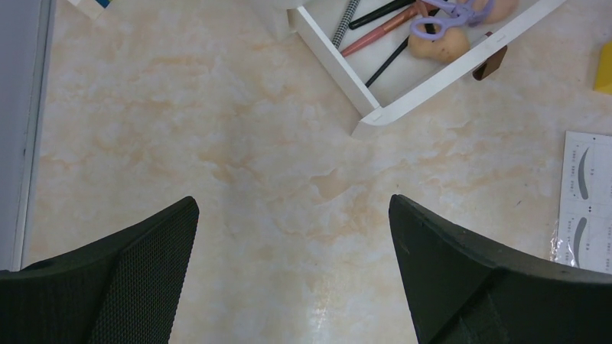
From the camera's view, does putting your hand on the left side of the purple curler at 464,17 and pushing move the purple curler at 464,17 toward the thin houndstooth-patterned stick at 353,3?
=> No
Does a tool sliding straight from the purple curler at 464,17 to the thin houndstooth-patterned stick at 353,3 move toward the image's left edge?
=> Yes
